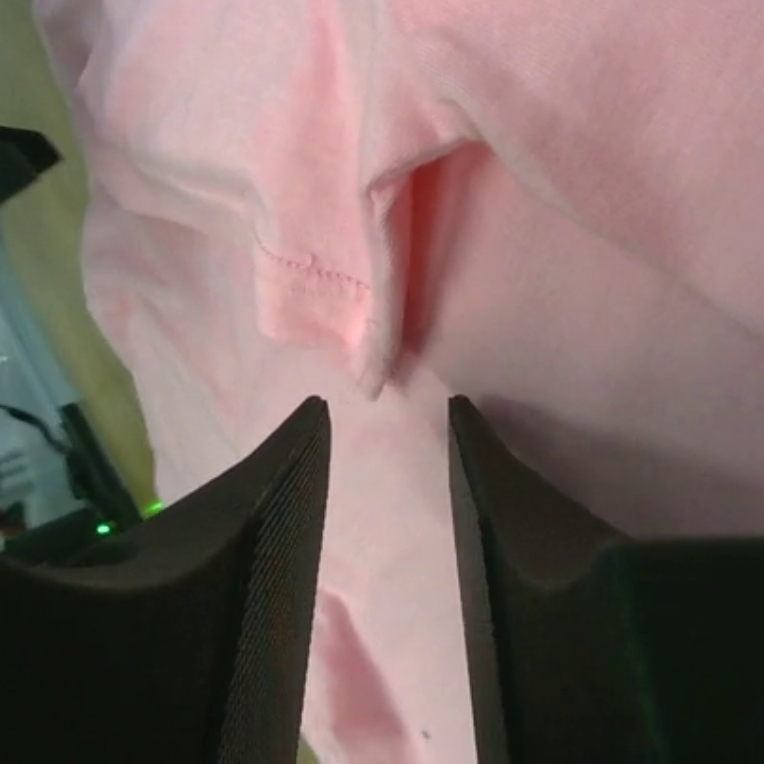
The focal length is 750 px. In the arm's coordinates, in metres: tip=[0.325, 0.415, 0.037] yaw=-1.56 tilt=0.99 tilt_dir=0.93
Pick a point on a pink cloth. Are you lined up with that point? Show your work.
Pink cloth: pixel (621, 151)
Going straight down, the gripper lands at: (434, 395)
Gap right in the picture ≈ 0.044 m
Gap up in the picture ≈ 0.055 m
Picture right, in the arm's axes = (cos(yaw), sin(yaw)) = (cos(-1.56), sin(-1.56)) = (0.011, -1.000)
Picture up, in the arm's axes = (-sin(yaw), cos(yaw)) = (1.000, 0.011)
Move = gap right · picture right + gap up · picture up = 0.044 · (0.011, -1.000) + 0.055 · (1.000, 0.011) = (0.055, -0.043) m
Goal = tip + move = (0.325, 0.415) + (0.055, -0.043) = (0.380, 0.372) m
Distance to move = √(0.055² + (-0.043)²) = 0.070 m
Lined up (within 0.02 m)? 0.070 ≥ 0.02, so no
